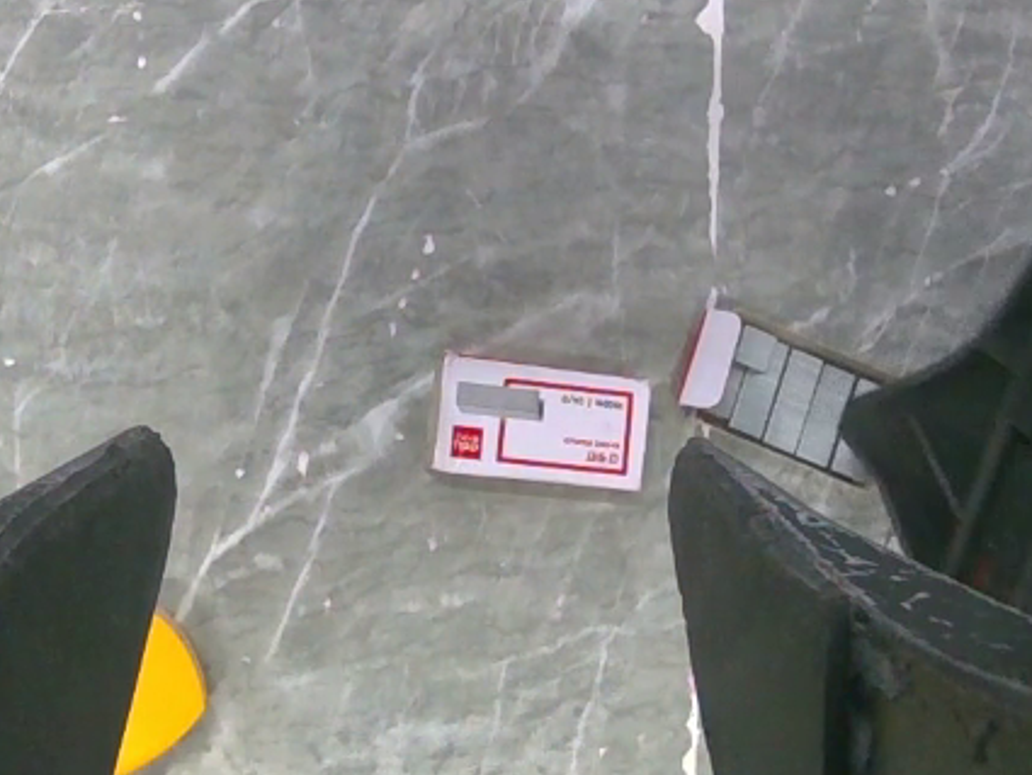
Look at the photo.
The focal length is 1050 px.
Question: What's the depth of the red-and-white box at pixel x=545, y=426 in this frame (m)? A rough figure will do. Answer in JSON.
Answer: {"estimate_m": 0.34}

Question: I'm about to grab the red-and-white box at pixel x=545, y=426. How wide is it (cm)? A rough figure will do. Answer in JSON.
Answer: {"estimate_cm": 4}

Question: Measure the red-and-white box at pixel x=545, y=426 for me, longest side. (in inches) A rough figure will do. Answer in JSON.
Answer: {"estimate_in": 3}

